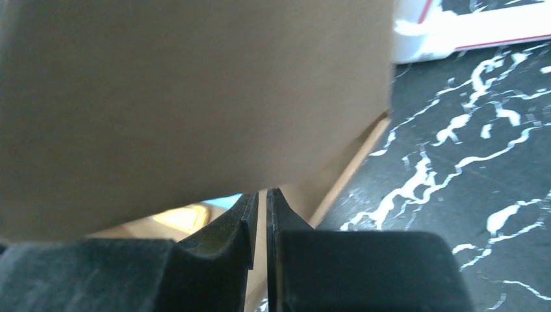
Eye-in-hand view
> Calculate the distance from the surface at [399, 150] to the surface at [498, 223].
Around 8.2cm
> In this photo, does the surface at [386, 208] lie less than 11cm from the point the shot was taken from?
No
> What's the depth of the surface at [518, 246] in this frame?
Around 19.0cm
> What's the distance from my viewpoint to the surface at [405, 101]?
Around 22.8cm
